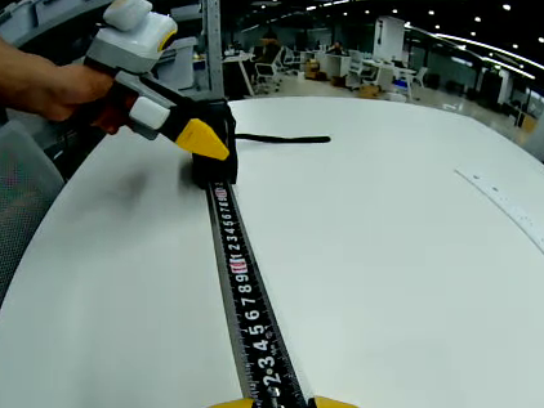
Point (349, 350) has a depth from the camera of 130 mm.
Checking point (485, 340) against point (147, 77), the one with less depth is point (485, 340).
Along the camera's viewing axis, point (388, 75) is 4083 mm out.
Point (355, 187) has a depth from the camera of 278 mm.
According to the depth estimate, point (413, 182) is 297 mm from the camera.
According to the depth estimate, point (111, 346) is 130 mm from the camera.
